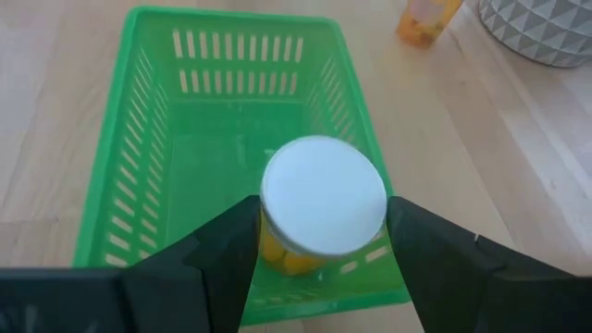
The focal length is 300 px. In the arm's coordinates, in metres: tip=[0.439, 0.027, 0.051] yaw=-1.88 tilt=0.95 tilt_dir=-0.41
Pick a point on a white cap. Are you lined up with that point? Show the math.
White cap: pixel (323, 193)
Spot straight below the gripper: (324, 216)
Error right in the picture ≈ -0.002 m
Error up in the picture ≈ 0.005 m
Picture right, in the arm's axes = (cos(yaw), sin(yaw)) = (cos(-1.88), sin(-1.88)) = (-0.304, -0.953)
Picture up, in the arm's axes = (-sin(yaw), cos(yaw)) = (0.953, -0.304)
Move = error right · picture right + error up · picture up = -0.002 · (-0.304, -0.953) + 0.005 · (0.953, -0.304) = (0.005, 0.000) m
Goal = tip + move = (0.439, 0.027) + (0.005, 0.000) = (0.444, 0.027) m
Distance to move = √(0.005² + 0.000²) = 0.005 m
Lined up (within 0.02 m)? 0.005 < 0.02, so yes
